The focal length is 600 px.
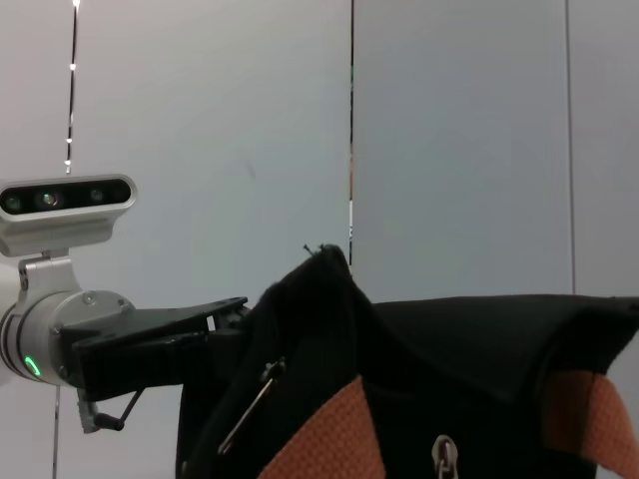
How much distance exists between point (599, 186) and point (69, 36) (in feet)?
2.115

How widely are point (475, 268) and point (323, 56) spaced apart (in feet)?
1.413

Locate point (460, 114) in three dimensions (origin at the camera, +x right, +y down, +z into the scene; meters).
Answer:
(0.167, -0.157, 0.752)

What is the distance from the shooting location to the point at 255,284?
2.876ft

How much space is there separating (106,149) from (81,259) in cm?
14.6

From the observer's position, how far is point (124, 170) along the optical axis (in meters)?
0.796

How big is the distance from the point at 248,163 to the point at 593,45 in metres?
0.474

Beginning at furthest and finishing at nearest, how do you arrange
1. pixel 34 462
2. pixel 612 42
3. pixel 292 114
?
pixel 292 114 > pixel 34 462 > pixel 612 42

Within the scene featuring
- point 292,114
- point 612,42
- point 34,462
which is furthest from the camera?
point 292,114

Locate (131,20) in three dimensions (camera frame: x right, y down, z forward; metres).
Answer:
(-0.257, -0.291, 0.806)

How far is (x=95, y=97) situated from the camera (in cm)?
78.2

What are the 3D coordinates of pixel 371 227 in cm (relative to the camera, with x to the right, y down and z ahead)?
(6.8, -2.1, 90.0)

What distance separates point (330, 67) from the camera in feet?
3.102

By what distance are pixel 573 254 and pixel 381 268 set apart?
315mm

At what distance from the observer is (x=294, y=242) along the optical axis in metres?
0.906

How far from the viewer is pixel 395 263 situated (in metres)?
0.845

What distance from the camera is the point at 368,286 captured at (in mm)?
896

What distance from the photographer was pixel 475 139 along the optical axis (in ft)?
2.387

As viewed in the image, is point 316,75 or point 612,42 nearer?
point 612,42

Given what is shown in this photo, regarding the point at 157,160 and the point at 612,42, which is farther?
the point at 157,160

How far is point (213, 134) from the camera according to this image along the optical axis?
2.803ft

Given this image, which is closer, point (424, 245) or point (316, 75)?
point (424, 245)

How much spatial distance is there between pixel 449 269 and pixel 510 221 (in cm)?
10.9
